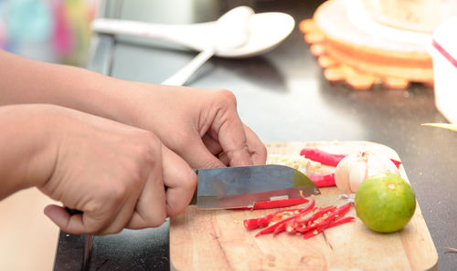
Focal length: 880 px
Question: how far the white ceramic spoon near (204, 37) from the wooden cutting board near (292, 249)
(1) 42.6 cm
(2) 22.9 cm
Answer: 1

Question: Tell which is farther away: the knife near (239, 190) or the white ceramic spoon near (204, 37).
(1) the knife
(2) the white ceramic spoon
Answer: 2

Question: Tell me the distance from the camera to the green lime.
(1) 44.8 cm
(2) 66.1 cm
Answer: 2

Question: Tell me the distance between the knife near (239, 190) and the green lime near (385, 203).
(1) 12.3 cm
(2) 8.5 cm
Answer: 1

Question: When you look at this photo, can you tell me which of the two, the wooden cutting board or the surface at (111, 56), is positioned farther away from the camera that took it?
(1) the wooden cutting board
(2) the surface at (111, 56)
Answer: 2

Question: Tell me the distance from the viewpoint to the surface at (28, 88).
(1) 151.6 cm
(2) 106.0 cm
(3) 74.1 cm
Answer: 3

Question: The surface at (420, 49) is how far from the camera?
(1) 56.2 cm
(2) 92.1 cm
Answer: 2

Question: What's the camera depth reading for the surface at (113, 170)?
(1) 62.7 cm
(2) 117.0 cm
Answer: 1

